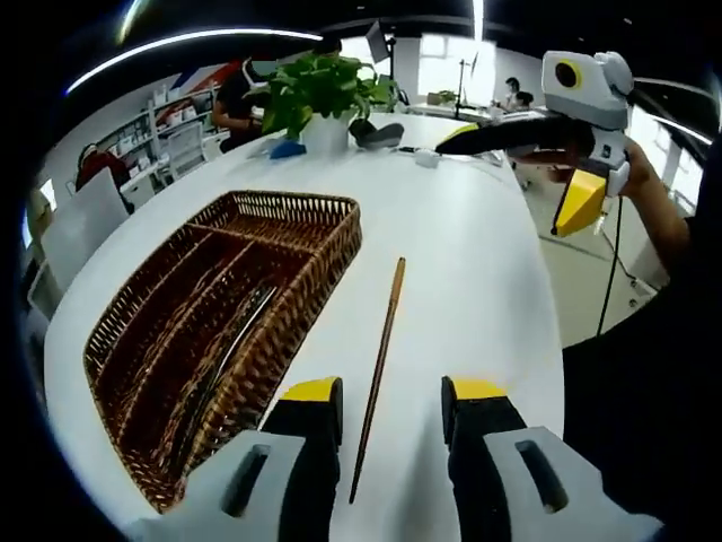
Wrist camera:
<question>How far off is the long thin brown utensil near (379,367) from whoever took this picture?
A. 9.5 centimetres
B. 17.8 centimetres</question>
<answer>B.</answer>
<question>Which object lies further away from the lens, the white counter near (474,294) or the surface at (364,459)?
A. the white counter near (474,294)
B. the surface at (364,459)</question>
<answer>A.</answer>
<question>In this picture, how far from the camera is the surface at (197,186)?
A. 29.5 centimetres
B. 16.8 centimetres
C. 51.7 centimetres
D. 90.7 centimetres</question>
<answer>C.</answer>
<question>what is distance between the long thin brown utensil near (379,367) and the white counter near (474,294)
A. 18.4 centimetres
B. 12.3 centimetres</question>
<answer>B.</answer>
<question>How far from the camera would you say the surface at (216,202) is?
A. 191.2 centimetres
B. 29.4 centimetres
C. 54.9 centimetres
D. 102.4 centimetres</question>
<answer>B.</answer>
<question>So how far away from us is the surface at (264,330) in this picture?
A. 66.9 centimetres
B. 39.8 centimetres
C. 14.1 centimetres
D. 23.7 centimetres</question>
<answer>C.</answer>
